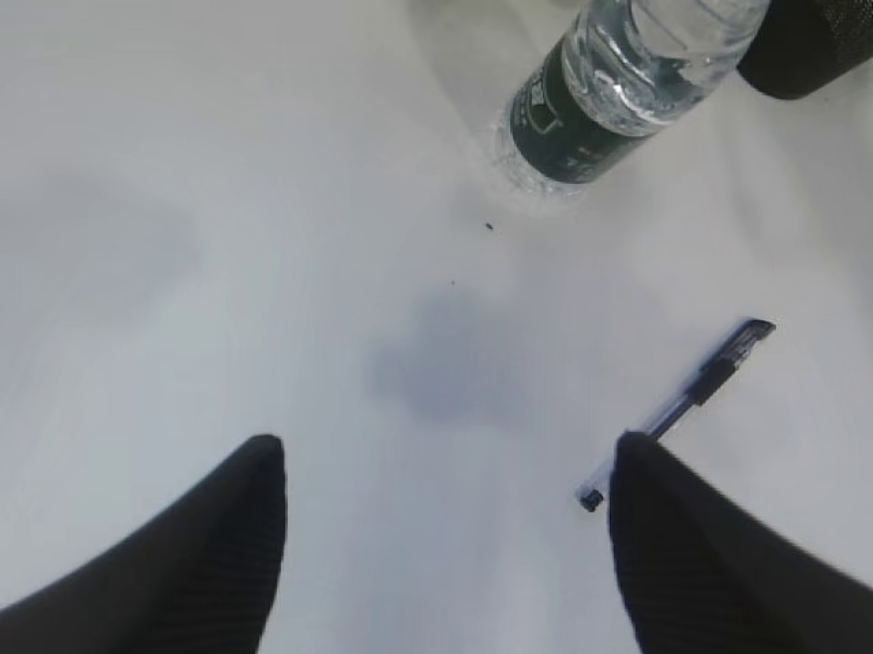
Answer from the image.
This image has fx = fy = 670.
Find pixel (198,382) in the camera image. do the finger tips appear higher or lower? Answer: Lower.
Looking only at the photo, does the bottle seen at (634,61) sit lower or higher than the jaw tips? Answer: Higher.
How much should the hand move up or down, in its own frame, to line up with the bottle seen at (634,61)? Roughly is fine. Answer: Up: 7cm.
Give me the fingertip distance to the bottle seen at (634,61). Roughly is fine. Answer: 19cm.
